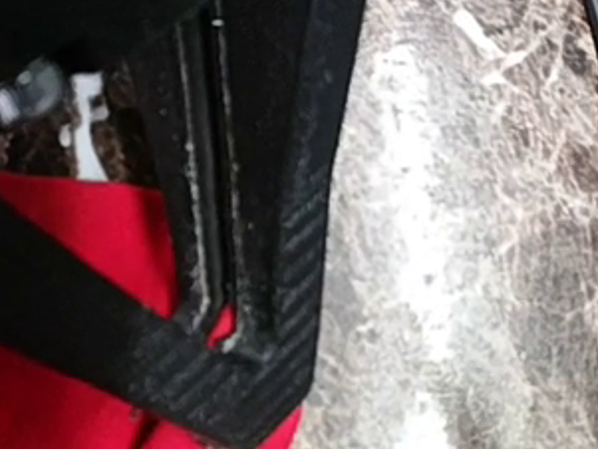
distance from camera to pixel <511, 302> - 4.4in
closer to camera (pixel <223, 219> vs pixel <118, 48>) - pixel <118, 48>
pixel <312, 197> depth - 3.0in
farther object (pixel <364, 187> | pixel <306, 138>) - pixel <364, 187>
